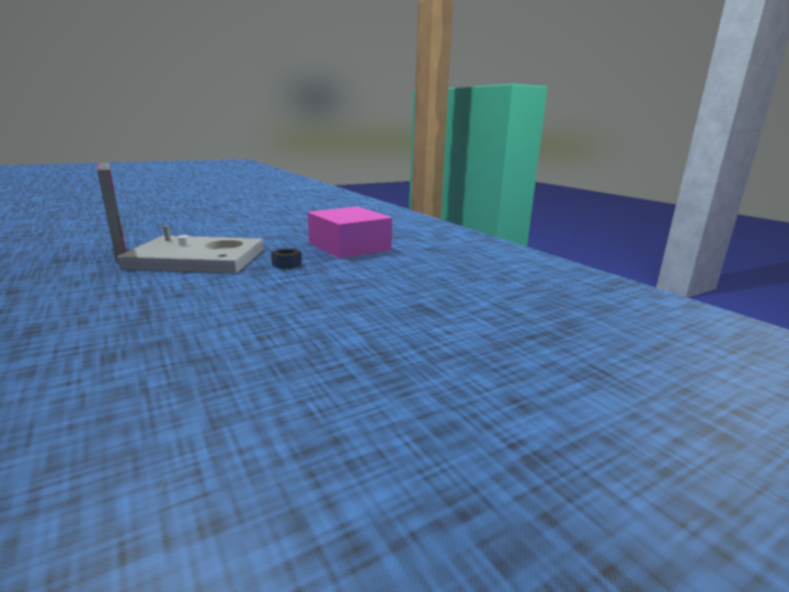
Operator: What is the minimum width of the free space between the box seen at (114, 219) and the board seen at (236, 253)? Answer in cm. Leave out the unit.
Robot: 0.5
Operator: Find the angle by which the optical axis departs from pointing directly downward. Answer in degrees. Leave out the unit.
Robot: 69
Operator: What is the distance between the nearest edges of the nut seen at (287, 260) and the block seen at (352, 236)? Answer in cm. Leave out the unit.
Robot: 3.2
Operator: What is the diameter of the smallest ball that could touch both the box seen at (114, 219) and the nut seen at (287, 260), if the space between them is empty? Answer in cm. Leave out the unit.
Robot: 10.8
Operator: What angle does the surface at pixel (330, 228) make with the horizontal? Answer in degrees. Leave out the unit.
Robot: 89
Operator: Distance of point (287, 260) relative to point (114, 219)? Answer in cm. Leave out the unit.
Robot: 12.7
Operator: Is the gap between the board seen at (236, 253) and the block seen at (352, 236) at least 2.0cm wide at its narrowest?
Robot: Yes.
